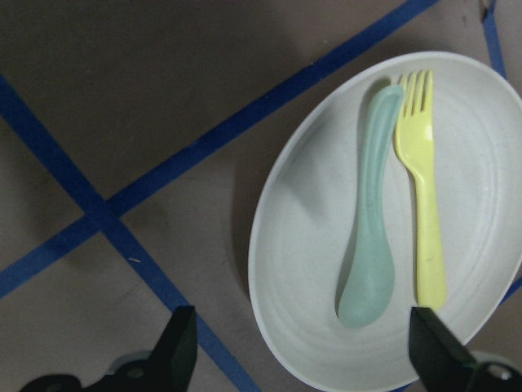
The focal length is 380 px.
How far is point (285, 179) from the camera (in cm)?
21.2
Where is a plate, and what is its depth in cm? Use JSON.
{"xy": [302, 238], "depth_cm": 23.1}
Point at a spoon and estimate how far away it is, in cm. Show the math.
Pixel: (367, 293)
Edge pixels: (361, 325), (397, 85)
Apparent size = √((397 − 361)² + (325 − 85)²) = 243 px
Real size ≈ 15.3 cm
Depth = focal length × real size ÷ apparent size = 380 × 15.3 ÷ 243 = 23.9 cm
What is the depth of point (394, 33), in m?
0.226
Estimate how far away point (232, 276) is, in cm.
23.5
